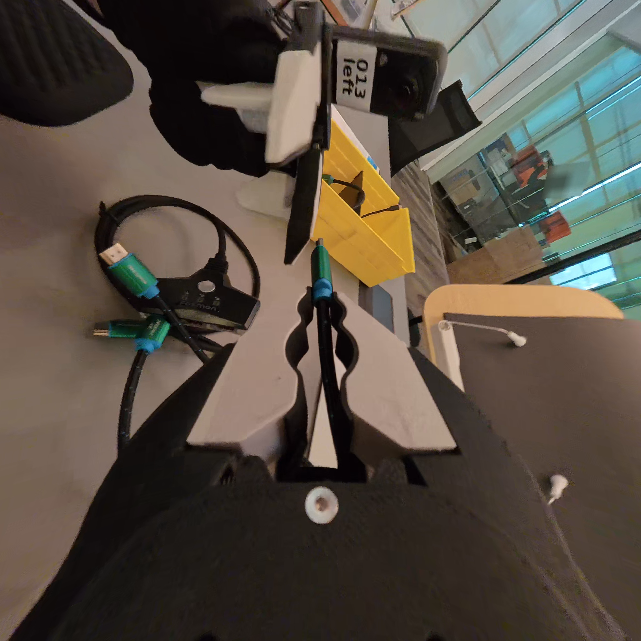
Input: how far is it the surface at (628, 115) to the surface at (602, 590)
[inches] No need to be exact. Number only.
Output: 256
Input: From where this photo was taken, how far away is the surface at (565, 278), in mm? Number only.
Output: 4297
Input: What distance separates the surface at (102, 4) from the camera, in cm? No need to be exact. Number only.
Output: 18
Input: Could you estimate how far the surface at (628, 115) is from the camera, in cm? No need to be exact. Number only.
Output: 392
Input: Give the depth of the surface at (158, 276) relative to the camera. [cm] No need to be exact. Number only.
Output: 28
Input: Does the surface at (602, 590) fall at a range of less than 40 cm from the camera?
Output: Yes.
